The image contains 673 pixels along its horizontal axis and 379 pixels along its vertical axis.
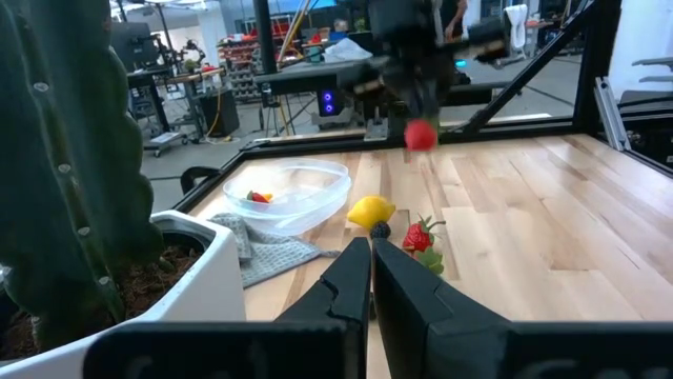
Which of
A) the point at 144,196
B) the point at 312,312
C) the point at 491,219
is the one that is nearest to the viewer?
the point at 312,312

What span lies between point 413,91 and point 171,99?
446.0 cm

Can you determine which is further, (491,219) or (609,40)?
(609,40)

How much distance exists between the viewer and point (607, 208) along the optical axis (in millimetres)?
436

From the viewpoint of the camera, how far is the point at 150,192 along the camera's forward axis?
178mm

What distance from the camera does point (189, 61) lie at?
13.570 ft

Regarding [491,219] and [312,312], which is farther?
[491,219]

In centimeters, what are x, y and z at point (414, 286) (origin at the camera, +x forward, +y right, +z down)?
(7.1, 1.6, 2.0)

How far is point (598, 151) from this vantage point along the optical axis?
61.3cm

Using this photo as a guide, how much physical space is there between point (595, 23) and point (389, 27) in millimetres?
546

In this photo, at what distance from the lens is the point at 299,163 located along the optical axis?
72.4cm

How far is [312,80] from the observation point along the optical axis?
1131mm

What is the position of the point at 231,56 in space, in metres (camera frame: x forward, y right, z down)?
(4.334, -1.377, -1.751)

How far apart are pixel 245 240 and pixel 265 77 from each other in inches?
34.44

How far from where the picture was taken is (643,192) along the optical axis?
46.3cm

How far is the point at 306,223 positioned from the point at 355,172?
0.227 m

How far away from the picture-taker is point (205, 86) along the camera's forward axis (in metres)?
4.212

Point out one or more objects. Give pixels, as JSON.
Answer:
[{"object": "see-through round tupperware", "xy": [286, 195]}]
